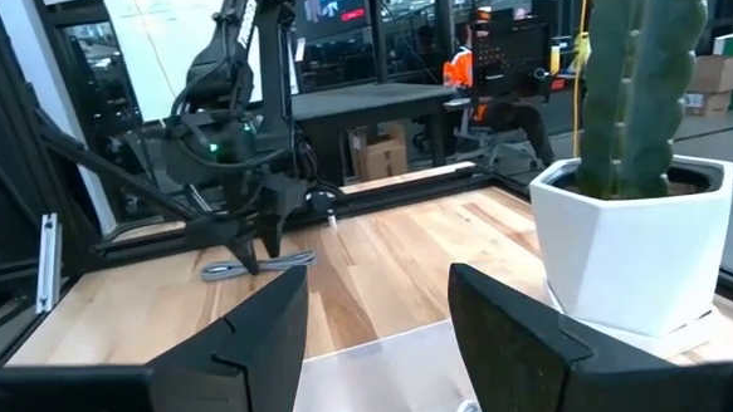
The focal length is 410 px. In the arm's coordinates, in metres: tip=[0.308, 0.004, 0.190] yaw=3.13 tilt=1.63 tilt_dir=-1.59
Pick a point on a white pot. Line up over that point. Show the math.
White pot: pixel (631, 251)
Where the gripper would land: below the picture
Error right in the picture ~ 0.190 m
Error up in the picture ~ 0.180 m
Picture right, in the arm's axes = (cos(yaw), sin(yaw)) = (cos(3.13), sin(3.13)) = (-1.000, 0.012)
Picture up, in the arm's axes = (-sin(yaw), cos(yaw)) = (-0.012, -1.000)
Move = error right * picture right + error up * picture up = 0.190 * (-1.000, 0.012) + 0.180 * (-0.012, -1.000) = (-0.192, -0.178) m
Goal = tip + move = (0.308, 0.004) + (-0.192, -0.178) = (0.116, -0.174) m
Length of the move = sqrt((-0.192)**2 + (-0.178)**2) = 0.262 m
Lined up before the move (within 0.02 m)? 0.262 >= 0.02, so no
